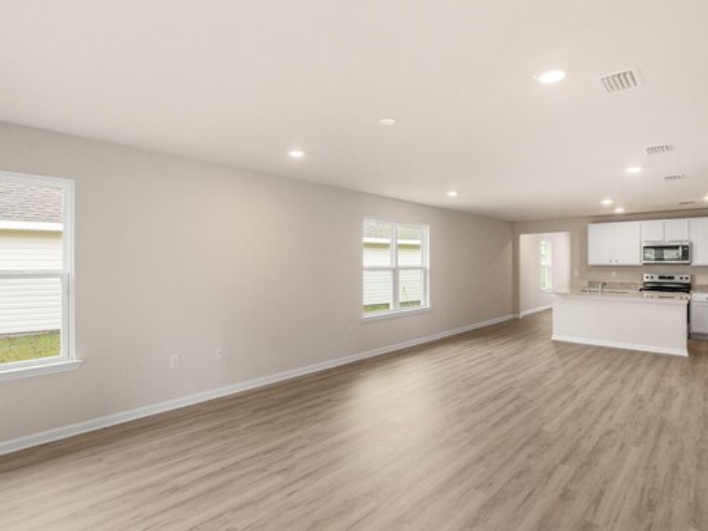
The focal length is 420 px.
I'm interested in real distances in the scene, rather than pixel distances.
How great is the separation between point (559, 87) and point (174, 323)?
3852mm

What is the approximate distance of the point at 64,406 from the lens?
3514 millimetres

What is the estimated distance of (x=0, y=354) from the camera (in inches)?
130

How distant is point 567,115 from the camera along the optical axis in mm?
3166

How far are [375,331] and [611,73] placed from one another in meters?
4.76

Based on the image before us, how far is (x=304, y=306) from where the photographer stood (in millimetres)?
5499

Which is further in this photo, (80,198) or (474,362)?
(474,362)

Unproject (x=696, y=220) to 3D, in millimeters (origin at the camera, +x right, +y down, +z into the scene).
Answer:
(6342, -833, 7961)

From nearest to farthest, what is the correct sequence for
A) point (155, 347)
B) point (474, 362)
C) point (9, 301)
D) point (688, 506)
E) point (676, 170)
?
point (688, 506)
point (9, 301)
point (155, 347)
point (676, 170)
point (474, 362)

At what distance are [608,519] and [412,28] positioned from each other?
2796 millimetres

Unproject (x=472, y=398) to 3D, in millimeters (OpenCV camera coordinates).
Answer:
(1244, 1403, 4484)

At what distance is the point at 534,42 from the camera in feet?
6.93

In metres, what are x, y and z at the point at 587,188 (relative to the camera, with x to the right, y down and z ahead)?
(3.30, -1.09, 6.05)

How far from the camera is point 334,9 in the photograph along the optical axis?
6.06 ft

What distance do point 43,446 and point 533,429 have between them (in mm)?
4011

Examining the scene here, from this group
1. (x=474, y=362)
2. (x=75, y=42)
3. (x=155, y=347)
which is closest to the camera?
(x=75, y=42)

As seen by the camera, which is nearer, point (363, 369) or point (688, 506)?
point (688, 506)

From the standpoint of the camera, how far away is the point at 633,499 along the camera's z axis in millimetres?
2592

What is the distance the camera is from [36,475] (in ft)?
9.43

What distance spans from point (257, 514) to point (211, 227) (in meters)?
2.95

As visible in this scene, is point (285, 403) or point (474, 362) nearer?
point (285, 403)

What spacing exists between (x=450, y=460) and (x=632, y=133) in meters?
3.05

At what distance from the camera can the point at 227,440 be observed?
3.46 metres
